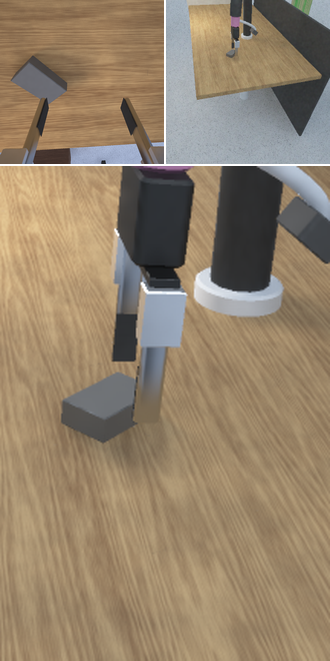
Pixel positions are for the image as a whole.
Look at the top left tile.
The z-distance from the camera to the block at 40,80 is 7 in.
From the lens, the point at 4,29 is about 6 in away.
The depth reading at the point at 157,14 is 6 in.
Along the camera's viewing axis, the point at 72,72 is 8 in out.
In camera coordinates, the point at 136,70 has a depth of 8 in.
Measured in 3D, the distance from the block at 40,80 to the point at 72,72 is 2 in.
